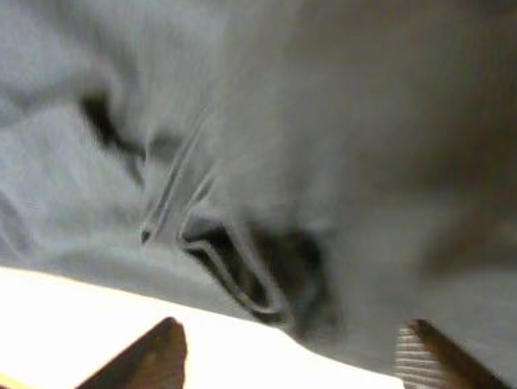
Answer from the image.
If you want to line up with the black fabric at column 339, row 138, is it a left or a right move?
Relative to the gripper, the black fabric at column 339, row 138 is on the right.
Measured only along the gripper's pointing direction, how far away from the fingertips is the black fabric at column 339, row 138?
Along the tool axis, the black fabric at column 339, row 138 sits beyond the tool tip by 84 mm.
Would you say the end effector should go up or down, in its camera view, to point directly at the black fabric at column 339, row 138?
Aiming the end effector at the black fabric at column 339, row 138 requires, in the camera image, a move up.
